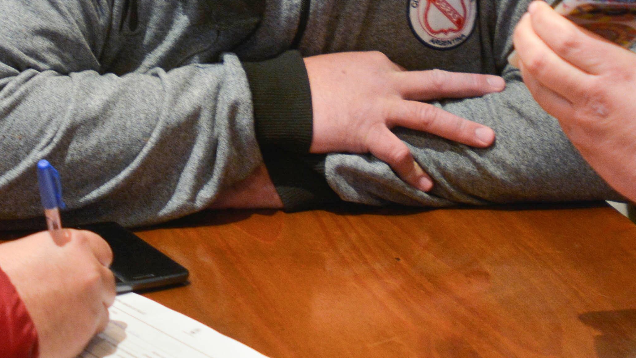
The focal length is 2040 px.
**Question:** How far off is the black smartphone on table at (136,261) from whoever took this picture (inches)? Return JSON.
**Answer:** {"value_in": 51.8}

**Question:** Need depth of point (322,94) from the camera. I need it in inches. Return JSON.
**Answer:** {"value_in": 55.6}

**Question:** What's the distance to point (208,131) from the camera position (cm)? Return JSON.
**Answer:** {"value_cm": 138.3}

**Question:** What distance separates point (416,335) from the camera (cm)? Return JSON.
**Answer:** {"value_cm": 123.2}

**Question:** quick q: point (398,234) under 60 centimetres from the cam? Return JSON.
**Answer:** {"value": false}

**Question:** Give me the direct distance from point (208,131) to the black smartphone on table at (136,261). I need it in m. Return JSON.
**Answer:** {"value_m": 0.113}

